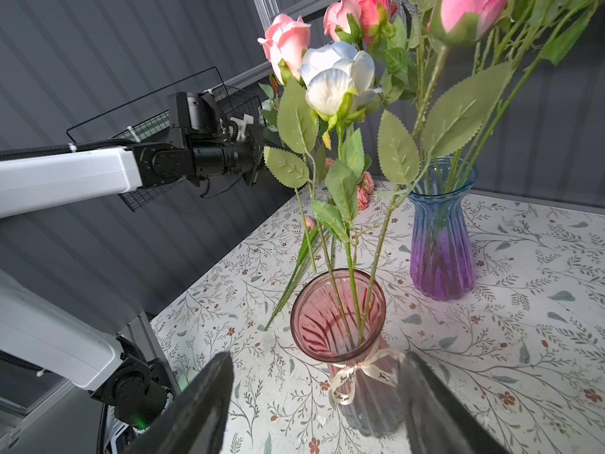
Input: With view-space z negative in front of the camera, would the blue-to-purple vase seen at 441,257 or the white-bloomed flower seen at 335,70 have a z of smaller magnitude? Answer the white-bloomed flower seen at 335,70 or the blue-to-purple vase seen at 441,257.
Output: the white-bloomed flower
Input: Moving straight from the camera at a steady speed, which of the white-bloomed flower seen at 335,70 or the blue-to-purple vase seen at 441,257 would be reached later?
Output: the blue-to-purple vase
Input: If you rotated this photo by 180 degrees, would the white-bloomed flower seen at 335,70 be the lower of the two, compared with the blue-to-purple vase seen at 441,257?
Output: yes
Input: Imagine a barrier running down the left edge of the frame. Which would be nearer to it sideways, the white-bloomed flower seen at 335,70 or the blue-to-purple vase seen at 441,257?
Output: the white-bloomed flower
